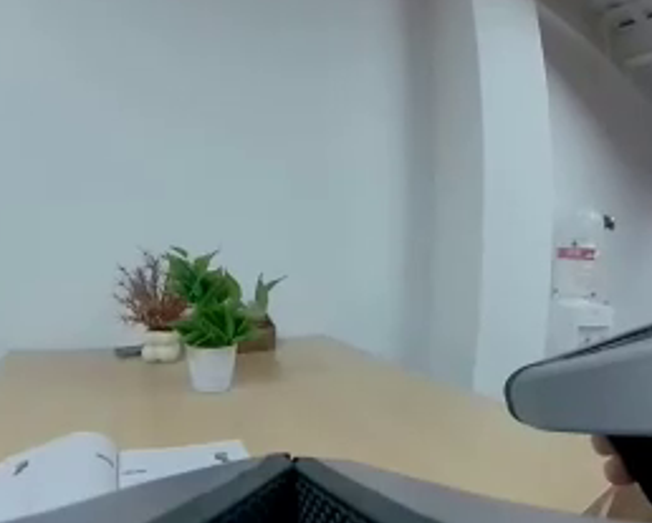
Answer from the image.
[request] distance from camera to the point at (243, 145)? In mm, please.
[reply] 1198
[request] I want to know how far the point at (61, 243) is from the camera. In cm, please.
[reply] 92.4
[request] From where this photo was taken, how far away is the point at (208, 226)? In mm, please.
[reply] 1146
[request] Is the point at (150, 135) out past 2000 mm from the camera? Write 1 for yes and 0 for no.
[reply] 0
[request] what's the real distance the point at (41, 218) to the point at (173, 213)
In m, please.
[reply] 0.385
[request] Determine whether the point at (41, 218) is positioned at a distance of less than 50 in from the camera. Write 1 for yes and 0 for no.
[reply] 1
